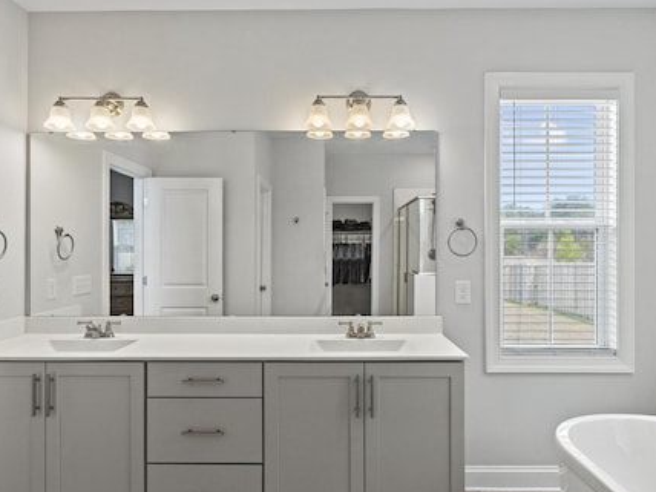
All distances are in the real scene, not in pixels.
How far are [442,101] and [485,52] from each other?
0.34 meters

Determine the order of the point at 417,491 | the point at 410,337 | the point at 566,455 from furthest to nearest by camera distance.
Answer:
1. the point at 410,337
2. the point at 417,491
3. the point at 566,455

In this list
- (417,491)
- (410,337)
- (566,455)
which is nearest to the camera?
(566,455)

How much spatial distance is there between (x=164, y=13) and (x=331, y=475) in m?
2.47

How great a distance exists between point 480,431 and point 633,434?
0.90 metres

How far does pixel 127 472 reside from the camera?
8.33 feet

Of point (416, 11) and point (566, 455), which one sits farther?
point (416, 11)

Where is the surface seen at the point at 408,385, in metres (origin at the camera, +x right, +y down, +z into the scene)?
(0.34, 0.59, 2.51)

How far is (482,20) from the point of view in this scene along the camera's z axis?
314 centimetres

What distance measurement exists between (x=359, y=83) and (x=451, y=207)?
0.82 metres

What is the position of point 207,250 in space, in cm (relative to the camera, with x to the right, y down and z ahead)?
(-63, 2, 317)

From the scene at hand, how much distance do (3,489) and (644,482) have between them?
8.62 feet

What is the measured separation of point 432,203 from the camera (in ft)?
10.4

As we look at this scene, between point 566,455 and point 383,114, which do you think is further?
point 383,114

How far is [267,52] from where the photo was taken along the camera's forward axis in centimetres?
318

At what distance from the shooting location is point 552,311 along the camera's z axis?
3.21 m

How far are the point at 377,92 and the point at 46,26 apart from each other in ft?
5.87

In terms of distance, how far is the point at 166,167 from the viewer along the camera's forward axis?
10.5ft

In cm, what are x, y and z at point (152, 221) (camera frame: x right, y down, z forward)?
(-93, -13, 318)

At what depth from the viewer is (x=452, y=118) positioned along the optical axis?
316 centimetres

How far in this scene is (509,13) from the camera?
3.14 meters

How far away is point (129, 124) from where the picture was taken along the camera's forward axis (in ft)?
10.3

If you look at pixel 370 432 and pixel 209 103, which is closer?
pixel 370 432
